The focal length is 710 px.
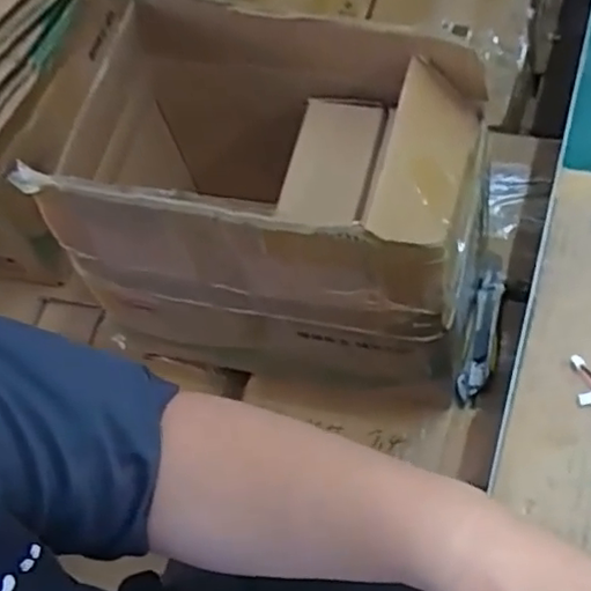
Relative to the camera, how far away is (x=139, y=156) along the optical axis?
803 millimetres

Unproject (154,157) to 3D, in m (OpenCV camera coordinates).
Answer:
(-0.141, -0.137, 0.817)

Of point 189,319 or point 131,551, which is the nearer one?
point 131,551

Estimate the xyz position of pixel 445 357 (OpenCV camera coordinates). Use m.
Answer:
(0.133, 0.056, 0.609)

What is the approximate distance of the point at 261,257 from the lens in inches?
22.31

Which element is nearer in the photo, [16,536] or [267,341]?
[16,536]

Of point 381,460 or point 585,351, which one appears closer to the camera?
point 381,460

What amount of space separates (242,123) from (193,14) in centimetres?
12.2

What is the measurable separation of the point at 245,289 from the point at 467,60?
260 mm

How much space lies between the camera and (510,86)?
38.18 inches

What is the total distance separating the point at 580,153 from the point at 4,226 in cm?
58.0

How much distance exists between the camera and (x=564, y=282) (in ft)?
1.515

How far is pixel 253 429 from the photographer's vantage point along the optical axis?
1.200 feet

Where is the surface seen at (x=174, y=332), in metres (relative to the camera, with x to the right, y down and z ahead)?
(-0.113, 0.041, 0.716)

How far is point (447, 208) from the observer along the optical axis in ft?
2.021

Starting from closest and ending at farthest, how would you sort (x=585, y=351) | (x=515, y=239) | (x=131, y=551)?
(x=131, y=551) → (x=585, y=351) → (x=515, y=239)

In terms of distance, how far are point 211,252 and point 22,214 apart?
30.7 centimetres

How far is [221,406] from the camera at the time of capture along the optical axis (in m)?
0.388

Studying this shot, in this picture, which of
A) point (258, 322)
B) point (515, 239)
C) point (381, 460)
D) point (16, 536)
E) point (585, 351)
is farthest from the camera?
point (515, 239)

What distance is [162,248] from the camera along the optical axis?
60.0 centimetres

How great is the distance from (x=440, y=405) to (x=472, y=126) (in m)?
0.266

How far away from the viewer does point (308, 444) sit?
1.160 feet

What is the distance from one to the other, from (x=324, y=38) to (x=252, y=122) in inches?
5.72
